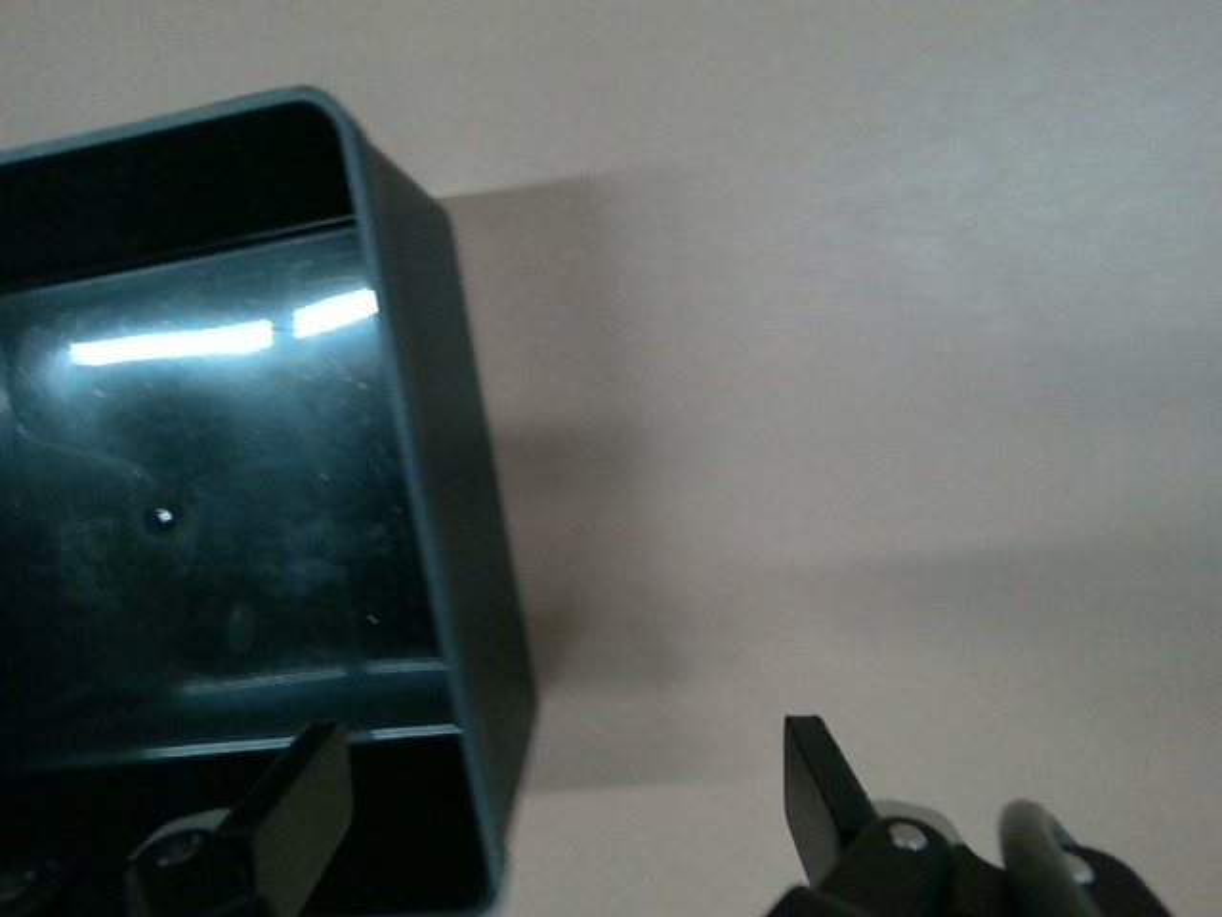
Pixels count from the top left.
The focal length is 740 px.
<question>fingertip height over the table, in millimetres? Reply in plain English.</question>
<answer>To bring its tips level with the table, the hand must descend 140 mm.</answer>
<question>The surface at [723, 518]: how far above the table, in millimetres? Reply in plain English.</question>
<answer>Relative to the table, the height of the surface at [723, 518] is 0 mm.</answer>
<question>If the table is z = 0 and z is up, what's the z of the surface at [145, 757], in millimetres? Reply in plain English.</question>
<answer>Relative to the table, the height of the surface at [145, 757] is 17 mm.</answer>
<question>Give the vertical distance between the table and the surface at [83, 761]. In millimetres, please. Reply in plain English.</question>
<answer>Relative to the table, the height of the surface at [83, 761] is 16 mm.</answer>
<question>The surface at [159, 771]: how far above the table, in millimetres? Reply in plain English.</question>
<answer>Measured up from the table, the surface at [159, 771] is at 25 mm.</answer>
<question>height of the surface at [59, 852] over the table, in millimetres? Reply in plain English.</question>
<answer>The surface at [59, 852] is 63 mm above the table.</answer>
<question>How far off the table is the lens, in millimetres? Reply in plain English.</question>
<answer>The lens's height over the table is 290 mm.</answer>
